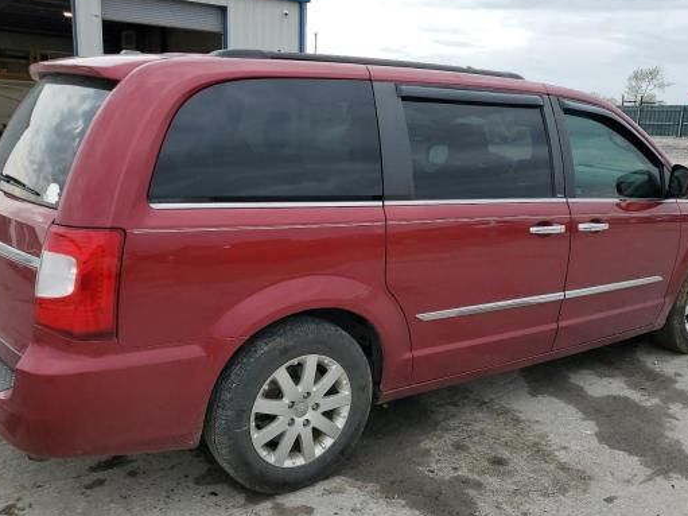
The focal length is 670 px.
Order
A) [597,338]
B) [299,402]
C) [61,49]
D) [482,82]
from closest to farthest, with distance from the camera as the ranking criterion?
[299,402], [482,82], [597,338], [61,49]

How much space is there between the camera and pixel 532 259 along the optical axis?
3376 millimetres

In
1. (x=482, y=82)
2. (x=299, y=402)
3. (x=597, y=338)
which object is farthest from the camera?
(x=597, y=338)

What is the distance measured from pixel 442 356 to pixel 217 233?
51.8 inches

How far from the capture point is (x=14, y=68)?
29339 mm

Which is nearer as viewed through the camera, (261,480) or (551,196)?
(261,480)

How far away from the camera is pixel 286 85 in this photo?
2.68 meters

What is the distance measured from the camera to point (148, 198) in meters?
2.31

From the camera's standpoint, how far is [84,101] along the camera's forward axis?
8.36ft

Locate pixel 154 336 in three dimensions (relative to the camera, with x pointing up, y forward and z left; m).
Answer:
(-0.27, 2.34, 0.66)

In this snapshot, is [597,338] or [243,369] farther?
[597,338]

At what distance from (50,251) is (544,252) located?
7.60 feet

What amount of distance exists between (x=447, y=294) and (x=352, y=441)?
2.60ft

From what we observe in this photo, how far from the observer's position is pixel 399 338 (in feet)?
9.73

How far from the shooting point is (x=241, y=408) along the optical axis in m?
2.55

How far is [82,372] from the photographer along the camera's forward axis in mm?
2238

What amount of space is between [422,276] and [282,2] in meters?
16.9

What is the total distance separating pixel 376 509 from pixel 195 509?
2.38 ft

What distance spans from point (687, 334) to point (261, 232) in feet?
11.1

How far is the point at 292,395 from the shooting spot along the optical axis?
269cm

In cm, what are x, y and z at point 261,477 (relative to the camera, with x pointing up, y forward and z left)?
(-88, 268, 33)

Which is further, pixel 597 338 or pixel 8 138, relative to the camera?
pixel 597 338

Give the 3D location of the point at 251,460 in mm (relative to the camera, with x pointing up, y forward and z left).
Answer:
(-798, 2633, 367)
